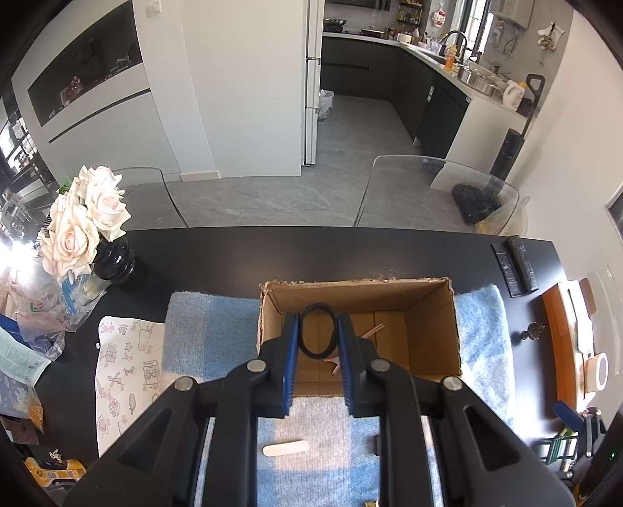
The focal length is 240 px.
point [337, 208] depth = 1422 mm.
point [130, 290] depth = 354 mm.
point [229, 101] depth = 1045 mm.
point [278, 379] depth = 74 mm.
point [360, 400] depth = 66 mm.
